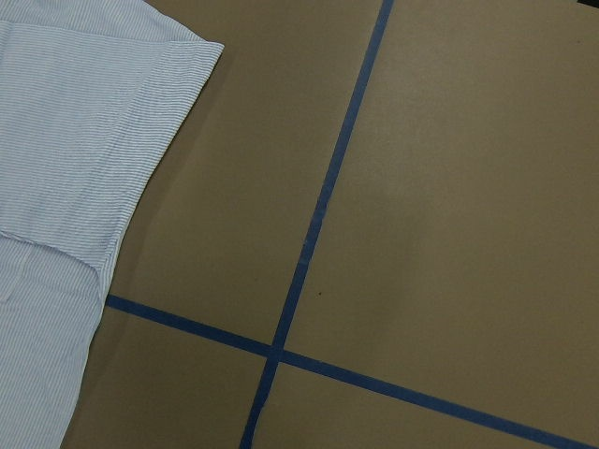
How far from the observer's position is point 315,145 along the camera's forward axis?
0.385 m

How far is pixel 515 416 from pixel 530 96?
0.281 m

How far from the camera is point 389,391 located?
0.348 meters

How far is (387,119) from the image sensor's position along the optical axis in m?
0.392

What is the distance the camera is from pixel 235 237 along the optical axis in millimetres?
368

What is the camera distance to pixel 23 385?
339 mm

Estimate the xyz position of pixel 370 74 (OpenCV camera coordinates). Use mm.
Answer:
(64, -138, 400)

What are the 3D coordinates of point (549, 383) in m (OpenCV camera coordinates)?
(0.204, 0.131, 0.353)

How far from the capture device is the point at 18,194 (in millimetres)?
368

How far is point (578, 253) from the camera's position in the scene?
0.374 m

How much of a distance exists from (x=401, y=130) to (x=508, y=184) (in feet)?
0.349

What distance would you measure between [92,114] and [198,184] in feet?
0.383

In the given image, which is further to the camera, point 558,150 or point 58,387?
point 558,150

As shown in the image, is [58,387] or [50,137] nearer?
[58,387]

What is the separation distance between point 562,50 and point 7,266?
53.3 centimetres

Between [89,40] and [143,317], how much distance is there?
0.258 meters

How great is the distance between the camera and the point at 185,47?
399 millimetres

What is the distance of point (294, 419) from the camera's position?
0.342 m

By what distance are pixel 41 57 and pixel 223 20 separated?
169mm

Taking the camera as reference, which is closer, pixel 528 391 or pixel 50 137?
pixel 528 391

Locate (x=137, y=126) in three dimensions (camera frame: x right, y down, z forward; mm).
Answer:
(-145, -85, 383)
